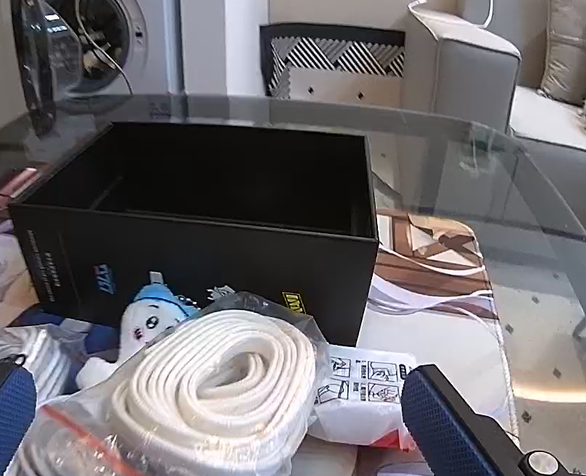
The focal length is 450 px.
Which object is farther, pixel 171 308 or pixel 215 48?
pixel 215 48

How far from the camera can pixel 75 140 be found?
0.455 m

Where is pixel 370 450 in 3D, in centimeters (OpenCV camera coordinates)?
(3.6, 9.1, 17.6)

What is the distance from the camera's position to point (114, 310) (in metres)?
0.216

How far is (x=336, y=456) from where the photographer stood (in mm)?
172

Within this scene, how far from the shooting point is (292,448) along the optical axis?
0.125m

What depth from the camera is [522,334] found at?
0.240 meters

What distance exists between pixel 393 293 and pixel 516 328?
8.2 cm

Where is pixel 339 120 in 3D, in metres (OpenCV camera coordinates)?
(0.061, -0.149, 0.554)

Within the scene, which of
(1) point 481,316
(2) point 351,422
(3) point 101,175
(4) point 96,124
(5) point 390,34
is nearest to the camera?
(2) point 351,422

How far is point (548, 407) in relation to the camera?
0.196m

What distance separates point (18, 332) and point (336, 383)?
14.2 centimetres

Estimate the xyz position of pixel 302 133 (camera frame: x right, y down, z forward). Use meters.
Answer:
(0.007, -0.065, 0.273)

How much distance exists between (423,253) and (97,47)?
118.6 cm

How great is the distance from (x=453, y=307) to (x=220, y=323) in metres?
0.155

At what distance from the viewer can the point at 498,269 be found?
0.295 meters

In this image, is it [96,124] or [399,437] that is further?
[96,124]

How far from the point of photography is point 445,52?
81.2 cm

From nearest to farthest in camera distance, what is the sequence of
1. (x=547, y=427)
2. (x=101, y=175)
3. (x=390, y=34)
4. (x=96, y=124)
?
(x=547, y=427) < (x=101, y=175) < (x=96, y=124) < (x=390, y=34)

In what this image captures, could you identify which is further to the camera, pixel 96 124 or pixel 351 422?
pixel 96 124

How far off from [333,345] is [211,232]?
0.080 metres

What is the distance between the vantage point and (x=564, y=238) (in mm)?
339

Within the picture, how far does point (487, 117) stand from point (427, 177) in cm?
55.9
